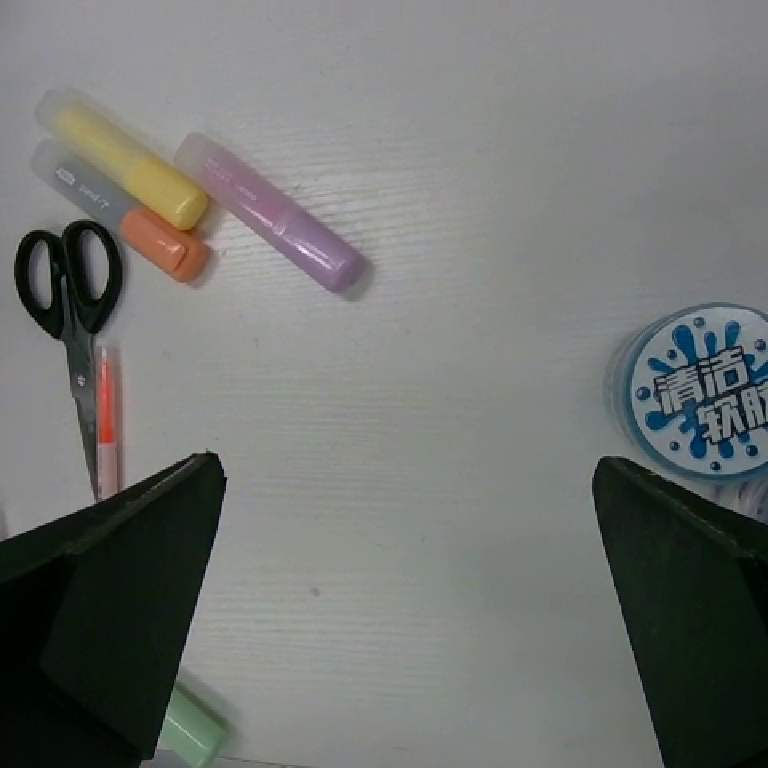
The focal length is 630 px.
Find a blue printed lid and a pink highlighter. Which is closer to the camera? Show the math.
Blue printed lid: at (717, 376), depth ≈ 21.8 cm
Pink highlighter: at (266, 208), depth ≈ 31.1 cm
Depths: 21.8 < 31.1
Answer: blue printed lid
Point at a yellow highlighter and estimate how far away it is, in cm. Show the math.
Location: (84, 128)
Opposite edges: (108, 175), (135, 140)
Span in the image = √((135 - 108)² + (175 - 140)²) = 44 px
Actual span ≈ 2.4 cm
Distance from the camera = focal length × actual span / span in the image = 630 × 2.4 / 44 = 34.4 cm
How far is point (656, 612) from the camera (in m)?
0.111
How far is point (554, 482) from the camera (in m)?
0.297
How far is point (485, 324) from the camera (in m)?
0.304
